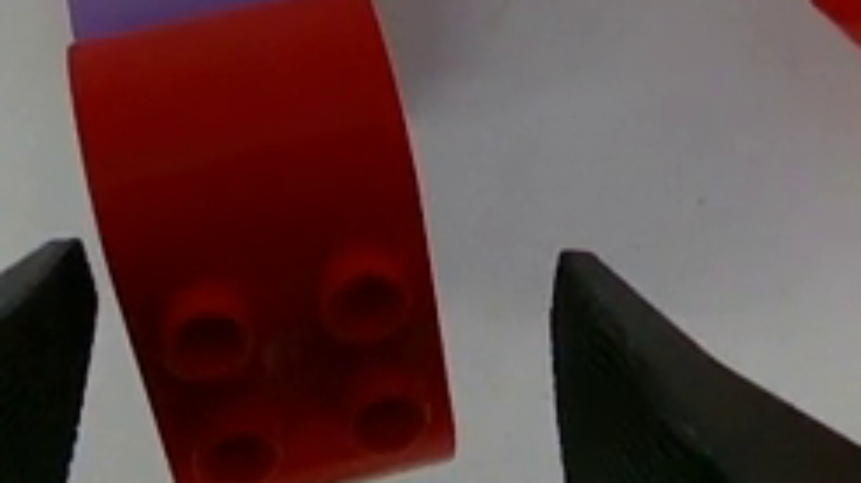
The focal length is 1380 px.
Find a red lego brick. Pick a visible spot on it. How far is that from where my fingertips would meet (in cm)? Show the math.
Where the fingertips would meet: at (315, 266), depth ≈ 14.9 cm
Red lego brick: at (246, 148), depth ≈ 13.7 cm
Forward = object depth - fingertip depth = 13.7 - 14.9 = -1.2 cm
Right of the fingertips ≈ -0.6 cm
Down from the fingertips ≈ -1.3 cm
Distance = √(forward² + right² + down²) = √((-1.2)² + (-0.6)² + (-1.3)²) = 1.9 cm
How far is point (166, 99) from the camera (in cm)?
13.8
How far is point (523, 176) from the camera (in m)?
0.231
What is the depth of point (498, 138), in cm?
22.6
